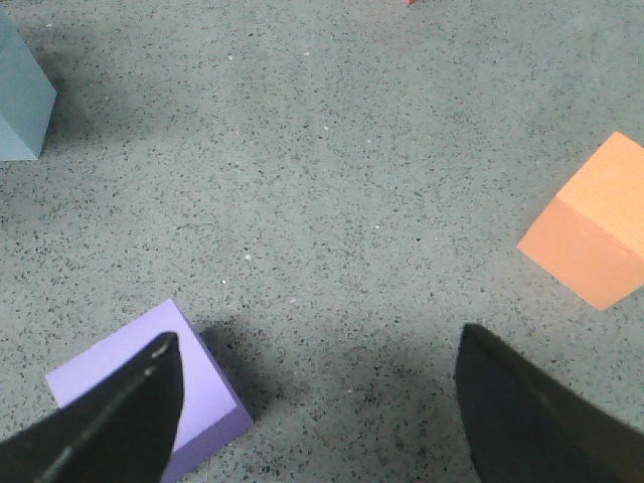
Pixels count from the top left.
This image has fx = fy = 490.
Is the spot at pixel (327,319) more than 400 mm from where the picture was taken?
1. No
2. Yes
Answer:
1
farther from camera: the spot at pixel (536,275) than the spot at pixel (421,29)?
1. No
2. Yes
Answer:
1
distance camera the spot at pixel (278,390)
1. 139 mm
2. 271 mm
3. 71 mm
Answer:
2
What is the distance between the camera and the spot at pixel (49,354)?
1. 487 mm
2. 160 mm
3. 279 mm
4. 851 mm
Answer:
3
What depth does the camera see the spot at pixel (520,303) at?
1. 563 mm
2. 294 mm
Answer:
2
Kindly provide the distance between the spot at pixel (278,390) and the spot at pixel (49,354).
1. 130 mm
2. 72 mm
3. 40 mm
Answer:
1
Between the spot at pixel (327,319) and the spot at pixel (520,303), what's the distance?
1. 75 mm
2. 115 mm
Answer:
2
